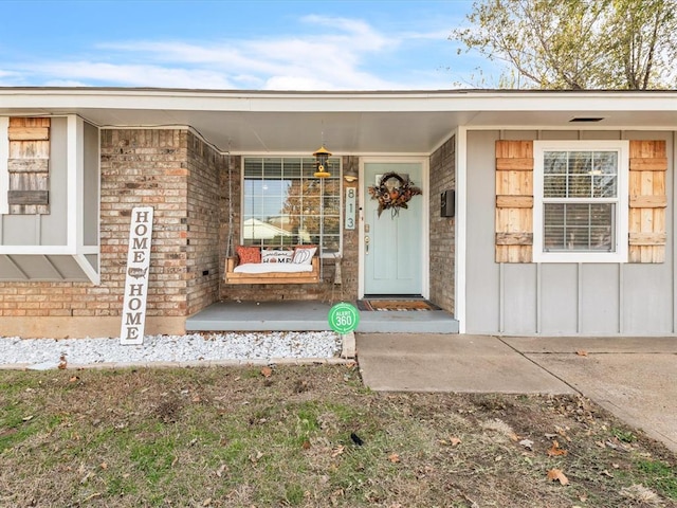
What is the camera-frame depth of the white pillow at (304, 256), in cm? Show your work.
Edge pixels: (294, 251), (316, 251)
True size across the view ~ 31.2 cm
Size in pixels = 316 - 294 = 22 px
Focal length ~ 380 px
Distance = focal length * true size / size in pixels = 380 * 31.2 / 22 = 538.9 cm
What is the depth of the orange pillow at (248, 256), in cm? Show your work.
Edge pixels: (237, 255), (261, 255)
True size across the view ~ 33.6 cm
Size in pixels = 261 - 237 = 24 px
Distance = focal length * true size / size in pixels = 380 * 33.6 / 24 = 532.0 cm
